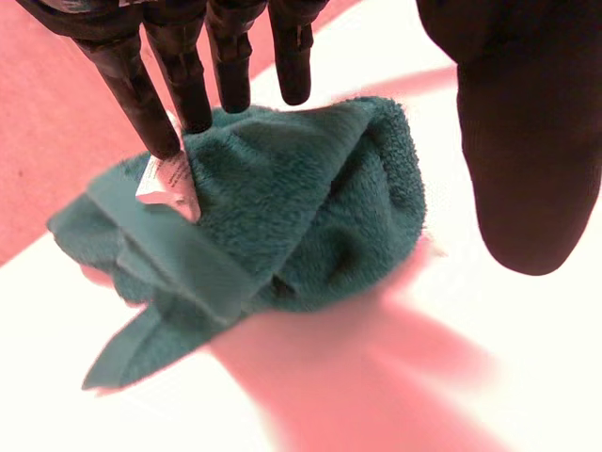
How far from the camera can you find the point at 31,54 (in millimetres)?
597

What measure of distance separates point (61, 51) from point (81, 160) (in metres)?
0.183

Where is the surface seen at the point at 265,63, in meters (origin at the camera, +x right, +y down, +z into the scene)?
(-0.082, -0.375, 0.833)

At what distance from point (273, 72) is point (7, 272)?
2.022 feet

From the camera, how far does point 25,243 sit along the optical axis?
0.648 metres

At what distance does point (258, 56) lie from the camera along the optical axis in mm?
820

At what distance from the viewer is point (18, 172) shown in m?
0.622

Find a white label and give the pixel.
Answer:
(167, 182)

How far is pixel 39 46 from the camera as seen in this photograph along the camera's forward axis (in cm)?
60.0

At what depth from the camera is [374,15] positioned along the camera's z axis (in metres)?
0.807

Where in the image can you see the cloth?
[283,227]

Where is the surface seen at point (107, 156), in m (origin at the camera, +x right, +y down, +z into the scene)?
(-0.367, -0.137, 0.694)

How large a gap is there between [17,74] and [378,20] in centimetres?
67.2

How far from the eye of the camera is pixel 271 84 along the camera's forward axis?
2.406 ft

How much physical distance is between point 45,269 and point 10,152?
0.733ft

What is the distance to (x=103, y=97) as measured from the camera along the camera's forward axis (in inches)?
26.33
